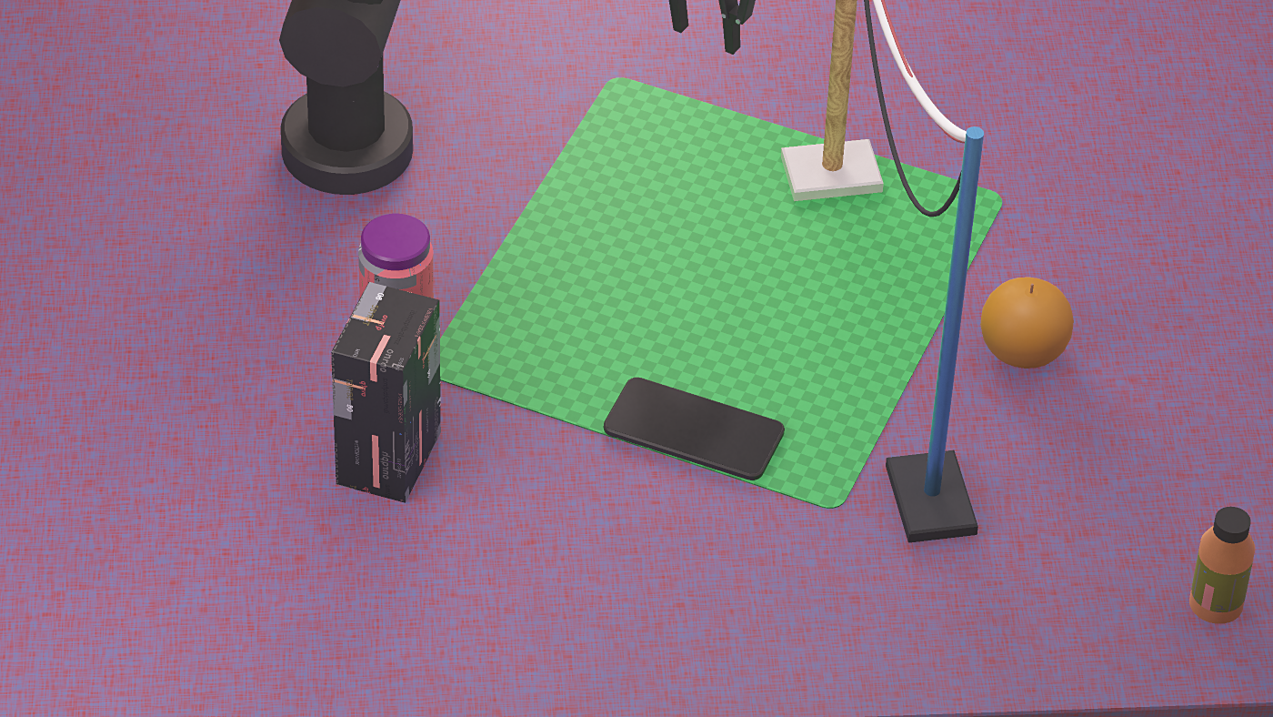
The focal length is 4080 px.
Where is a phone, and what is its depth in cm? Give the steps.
Pixel: (694, 429)
Opposite edges: (615, 403), (773, 453)
Size in the image = √((773 - 615)² + (453 - 403)²) = 166 px
Real size ≈ 15.0 cm
Distance = focal length × real size / size in the image = 4080 × 15.0 / 166 = 368.7 cm
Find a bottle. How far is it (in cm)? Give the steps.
Pixel: (1223, 568)
Opposite edges: (1196, 559), (1250, 570)
Size in the image = √((1250 - 1196)² + (570 - 559)²) = 55 px
Real size ≈ 4.6 cm
Distance = focal length × real size / size in the image = 4080 × 4.6 / 55 = 341.2 cm
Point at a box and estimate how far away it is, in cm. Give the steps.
Pixel: (386, 391)
Opposite edges: (385, 286), (387, 497)
Size in the image = √((387 - 385)² + (497 - 286)²) = 211 px
Real size ≈ 19.0 cm
Distance = focal length × real size / size in the image = 4080 × 19.0 / 211 = 367.4 cm
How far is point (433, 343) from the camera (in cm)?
350.6
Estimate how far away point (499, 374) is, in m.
3.66
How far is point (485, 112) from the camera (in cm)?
390.2
